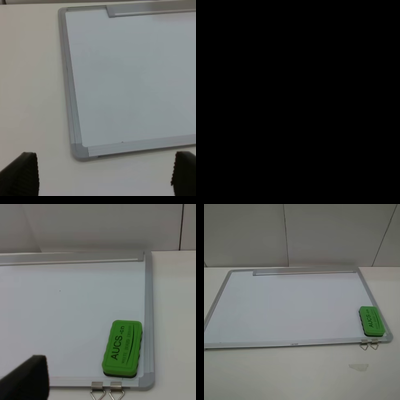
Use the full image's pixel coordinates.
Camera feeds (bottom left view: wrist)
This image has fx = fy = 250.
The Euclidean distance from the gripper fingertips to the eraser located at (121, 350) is 12 in.
